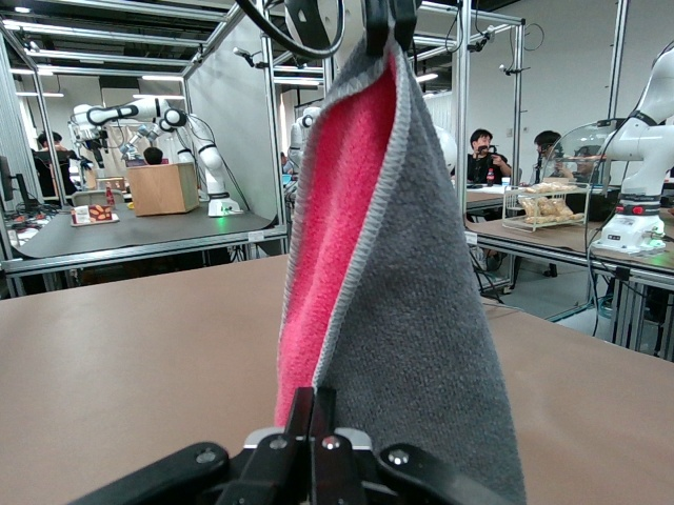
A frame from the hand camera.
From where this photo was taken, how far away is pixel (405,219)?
16.2 cm
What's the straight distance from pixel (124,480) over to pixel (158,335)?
83.3 cm
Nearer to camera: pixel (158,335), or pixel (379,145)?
Pixel (379,145)
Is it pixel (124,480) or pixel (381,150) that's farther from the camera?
Pixel (381,150)
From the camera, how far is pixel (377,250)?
16.2 cm
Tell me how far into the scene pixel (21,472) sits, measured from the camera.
48.4 cm
